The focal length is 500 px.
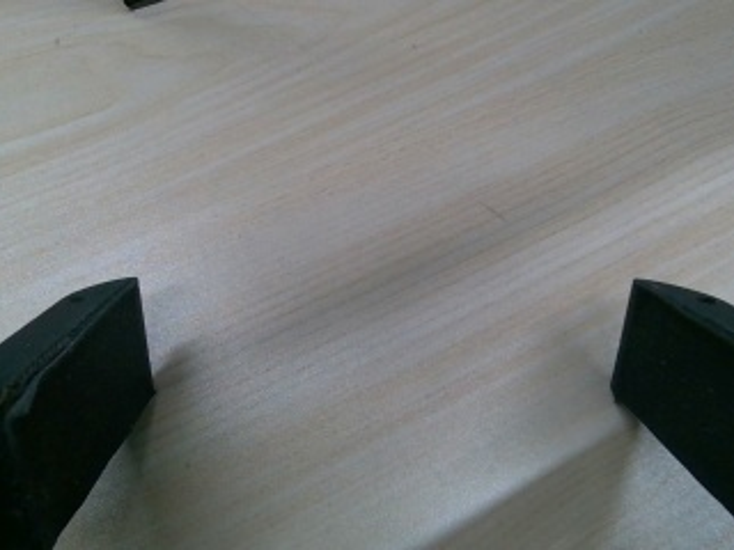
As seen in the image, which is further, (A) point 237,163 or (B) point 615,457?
(A) point 237,163

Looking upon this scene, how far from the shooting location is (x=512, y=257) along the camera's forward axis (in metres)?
0.114

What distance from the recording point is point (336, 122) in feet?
0.421

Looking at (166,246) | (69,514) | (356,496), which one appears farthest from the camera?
(166,246)

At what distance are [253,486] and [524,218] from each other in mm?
82

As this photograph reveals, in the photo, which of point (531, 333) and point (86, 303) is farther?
point (531, 333)

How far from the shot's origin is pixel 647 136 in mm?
131

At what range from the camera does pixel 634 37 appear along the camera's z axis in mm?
148

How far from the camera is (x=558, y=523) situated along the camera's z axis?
0.090 meters

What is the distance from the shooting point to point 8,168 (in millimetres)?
117

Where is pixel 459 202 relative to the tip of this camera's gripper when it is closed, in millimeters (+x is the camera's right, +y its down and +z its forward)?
(19, -25, 6)

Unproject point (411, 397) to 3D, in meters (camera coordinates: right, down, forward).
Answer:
(0.009, 0.024, 0.099)

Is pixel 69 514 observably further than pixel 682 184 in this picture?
No

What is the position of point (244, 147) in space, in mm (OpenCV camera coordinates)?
(-31, -32, 124)

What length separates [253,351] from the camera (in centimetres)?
10.1

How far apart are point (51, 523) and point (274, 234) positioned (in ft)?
0.229

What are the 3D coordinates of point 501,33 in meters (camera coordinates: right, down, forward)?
(0.039, -0.070, 0.146)

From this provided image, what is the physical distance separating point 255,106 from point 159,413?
3.16 inches

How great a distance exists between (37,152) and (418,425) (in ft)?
0.370

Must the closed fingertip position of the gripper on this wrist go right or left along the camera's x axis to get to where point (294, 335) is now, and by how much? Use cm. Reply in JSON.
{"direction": "left", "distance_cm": 1.8}

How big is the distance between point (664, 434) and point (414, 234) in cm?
6.0

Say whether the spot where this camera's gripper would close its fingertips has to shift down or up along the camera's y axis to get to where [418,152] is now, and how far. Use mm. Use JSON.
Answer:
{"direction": "up", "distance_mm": 38}

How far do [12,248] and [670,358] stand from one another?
0.431 feet

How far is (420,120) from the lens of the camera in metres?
0.130

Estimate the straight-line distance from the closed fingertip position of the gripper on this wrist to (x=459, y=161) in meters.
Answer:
0.042

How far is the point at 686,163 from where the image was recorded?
0.128 m

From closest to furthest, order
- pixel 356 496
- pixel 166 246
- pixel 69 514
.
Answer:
pixel 69 514 → pixel 356 496 → pixel 166 246
